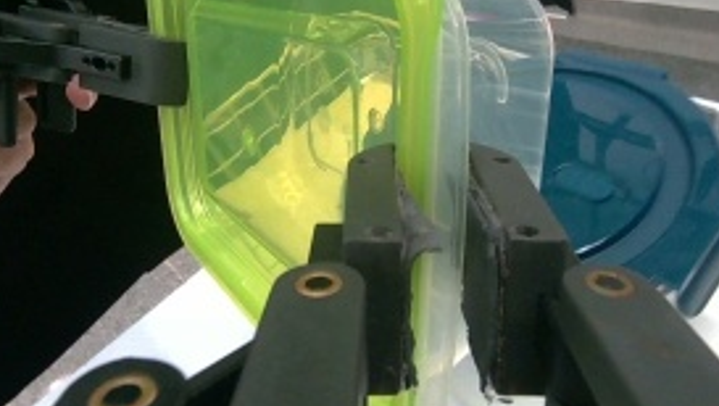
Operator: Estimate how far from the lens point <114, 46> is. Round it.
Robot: 8 inches or so.
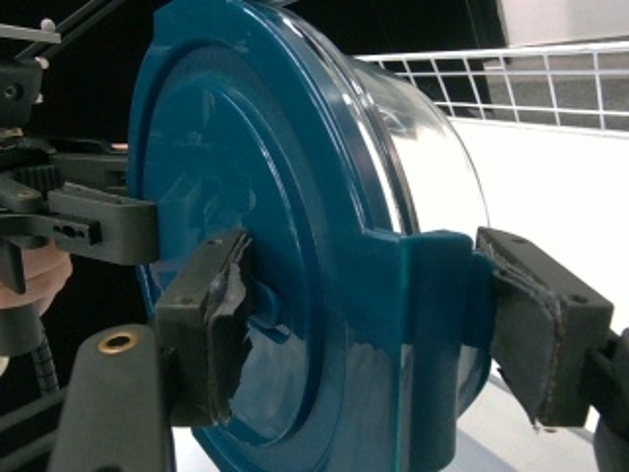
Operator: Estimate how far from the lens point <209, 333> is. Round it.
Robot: 3 inches or so.
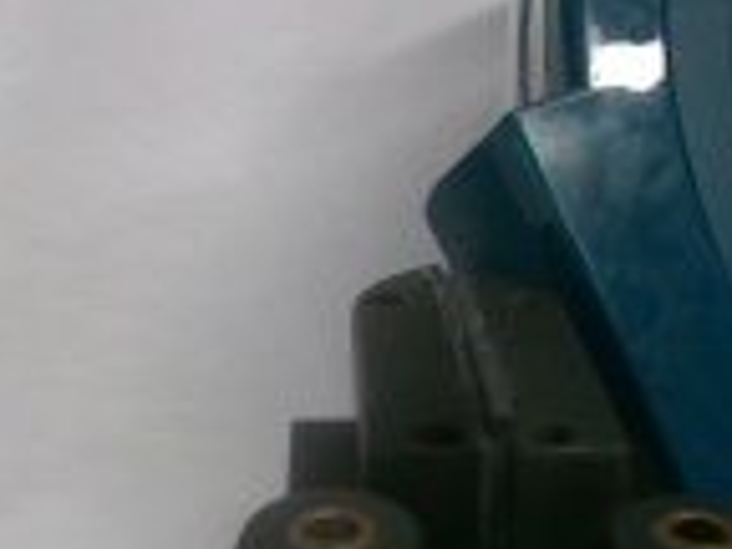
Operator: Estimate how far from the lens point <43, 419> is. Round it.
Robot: 6 inches or so.
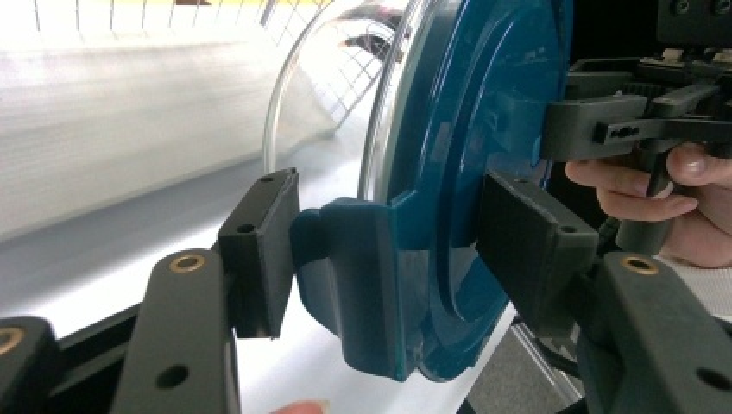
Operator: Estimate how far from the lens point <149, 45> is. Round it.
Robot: 13 inches or so.
